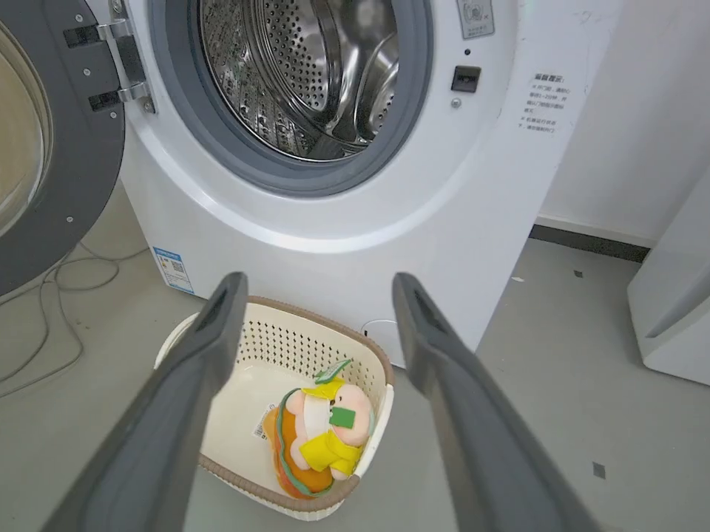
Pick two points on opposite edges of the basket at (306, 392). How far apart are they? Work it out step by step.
Actual size: about 24.8 cm
Edges: (266, 506), (332, 321)
Size in pixels = sqrt((332 - 266)^2 + (506 - 321)^2) = 196 px
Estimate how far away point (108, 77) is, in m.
0.45
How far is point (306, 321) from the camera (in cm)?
55.8
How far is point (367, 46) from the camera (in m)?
0.68
